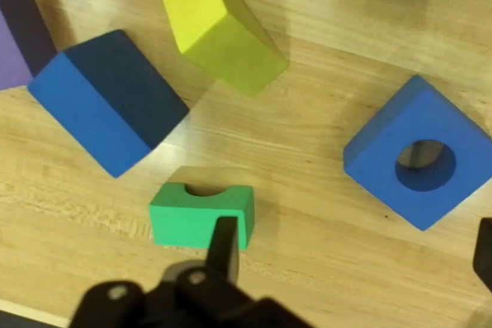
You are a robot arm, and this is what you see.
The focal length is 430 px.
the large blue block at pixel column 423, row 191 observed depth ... 29.8 cm
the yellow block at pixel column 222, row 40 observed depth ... 25.8 cm
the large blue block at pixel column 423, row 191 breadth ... 8.3 cm
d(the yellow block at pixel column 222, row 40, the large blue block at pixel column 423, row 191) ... 16.5 cm
